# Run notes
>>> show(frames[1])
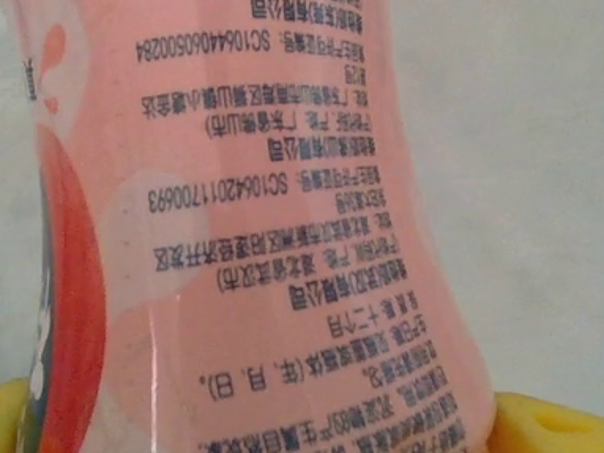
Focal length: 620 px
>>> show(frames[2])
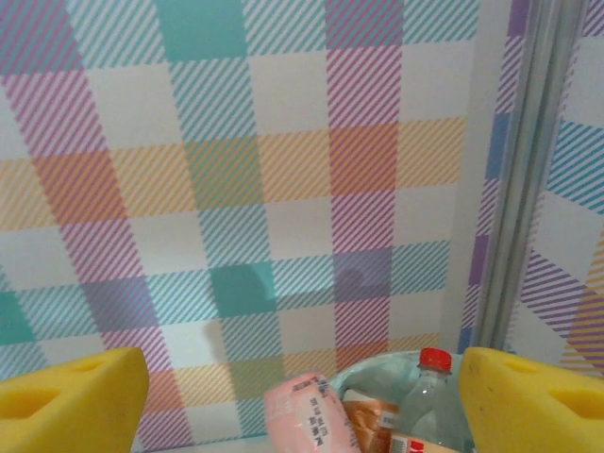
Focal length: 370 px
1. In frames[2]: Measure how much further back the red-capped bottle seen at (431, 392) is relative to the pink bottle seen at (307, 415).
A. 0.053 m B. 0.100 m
B.
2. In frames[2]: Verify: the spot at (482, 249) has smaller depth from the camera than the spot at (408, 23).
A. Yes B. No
B.
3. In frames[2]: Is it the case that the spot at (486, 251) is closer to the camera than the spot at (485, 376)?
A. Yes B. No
B.
